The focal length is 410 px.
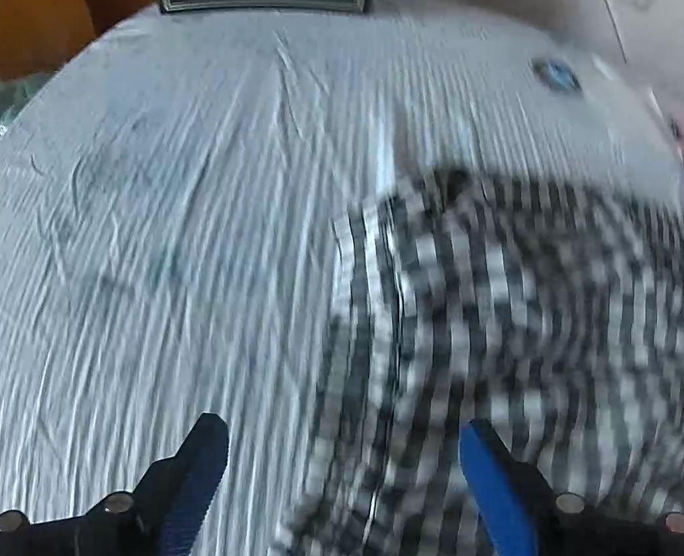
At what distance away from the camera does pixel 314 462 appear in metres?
0.219

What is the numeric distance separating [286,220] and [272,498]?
7.34 inches

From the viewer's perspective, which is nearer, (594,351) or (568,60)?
(594,351)

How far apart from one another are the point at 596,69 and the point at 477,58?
226mm

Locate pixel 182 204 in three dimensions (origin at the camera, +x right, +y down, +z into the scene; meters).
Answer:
(-0.120, -0.058, 0.292)

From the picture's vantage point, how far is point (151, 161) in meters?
0.310

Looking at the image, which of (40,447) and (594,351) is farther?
(594,351)

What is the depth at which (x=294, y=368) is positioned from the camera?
244mm

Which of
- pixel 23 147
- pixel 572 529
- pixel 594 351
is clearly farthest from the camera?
pixel 23 147

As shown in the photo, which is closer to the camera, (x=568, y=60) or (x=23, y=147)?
(x=23, y=147)

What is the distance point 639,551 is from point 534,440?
0.636ft

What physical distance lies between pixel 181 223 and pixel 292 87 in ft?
0.581

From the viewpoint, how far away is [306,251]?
0.919 ft

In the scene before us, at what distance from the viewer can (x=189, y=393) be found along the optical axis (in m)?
0.230

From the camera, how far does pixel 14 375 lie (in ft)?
0.720

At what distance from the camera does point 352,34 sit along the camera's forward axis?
418 mm

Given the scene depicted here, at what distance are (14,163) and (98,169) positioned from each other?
12.2cm

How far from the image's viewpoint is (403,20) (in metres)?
0.449

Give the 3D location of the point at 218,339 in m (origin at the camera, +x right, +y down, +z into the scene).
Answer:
(-0.077, 0.038, 0.247)

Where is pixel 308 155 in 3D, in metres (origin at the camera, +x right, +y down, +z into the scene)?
(-0.027, -0.100, 0.322)

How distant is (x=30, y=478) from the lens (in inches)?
7.47

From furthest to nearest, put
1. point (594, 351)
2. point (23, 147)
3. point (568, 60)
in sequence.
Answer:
point (568, 60)
point (23, 147)
point (594, 351)

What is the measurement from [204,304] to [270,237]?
0.215 ft
